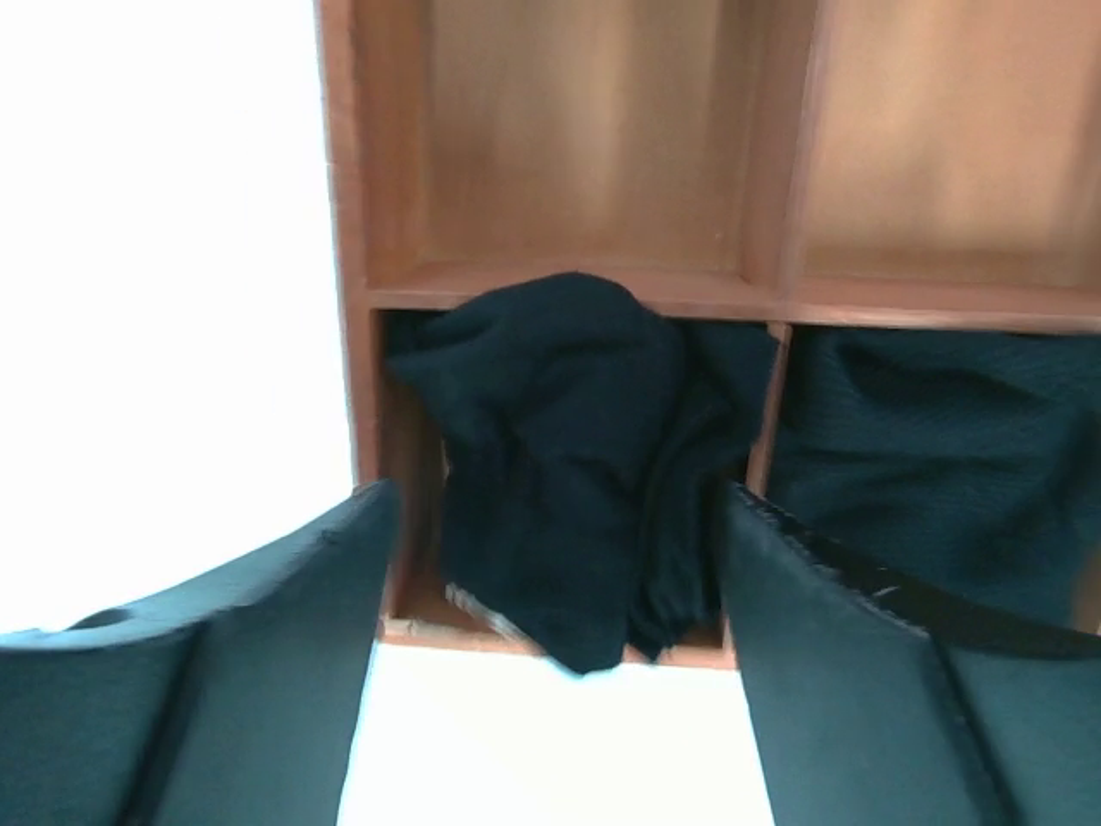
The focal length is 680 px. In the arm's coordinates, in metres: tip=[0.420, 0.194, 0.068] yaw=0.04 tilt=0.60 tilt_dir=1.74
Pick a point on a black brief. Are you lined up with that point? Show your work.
Black brief: pixel (568, 455)
Where the gripper would land if lowered vertically: (546, 486)
Gap right in the picture ≈ 0.005 m
Gap up in the picture ≈ 0.008 m
Picture right, in the arm's axes = (cos(yaw), sin(yaw)) = (cos(0.04), sin(0.04)) = (0.999, 0.040)
Picture up, in the arm's axes = (-sin(yaw), cos(yaw)) = (-0.040, 0.999)
Move = gap right × picture right + gap up × picture up = 0.005 × (0.999, 0.040) + 0.008 × (-0.040, 0.999) = (0.005, 0.008) m
New position = tip + move = (0.420, 0.194) + (0.005, 0.008) = (0.425, 0.202) m
Length of the move = √(0.005² + 0.008²) = 0.009 m
Lined up (within 0.02 m)? 0.009 < 0.02, so yes
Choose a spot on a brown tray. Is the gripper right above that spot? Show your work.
Brown tray: pixel (353, 258)
Where the gripper would land if lowered vertically: (546, 486)
Gap right in the picture ≈ -0.038 m
Gap up in the picture ≈ 0.050 m
Picture right, in the arm's axes = (cos(yaw), sin(yaw)) = (cos(0.04), sin(0.04)) = (0.999, 0.040)
Picture up, in the arm's axes = (-sin(yaw), cos(yaw)) = (-0.040, 0.999)
Move = gap right × picture right + gap up × picture up = -0.038 × (0.999, 0.040) + 0.050 × (-0.040, 0.999) = (-0.040, 0.048) m
New position = tip + move = (0.420, 0.194) + (-0.040, 0.048) = (0.380, 0.242) m
Length of the move = √((-0.040)² + 0.048²) = 0.062 m
Lined up (within 0.02 m)? 0.062 ≥ 0.02, so no
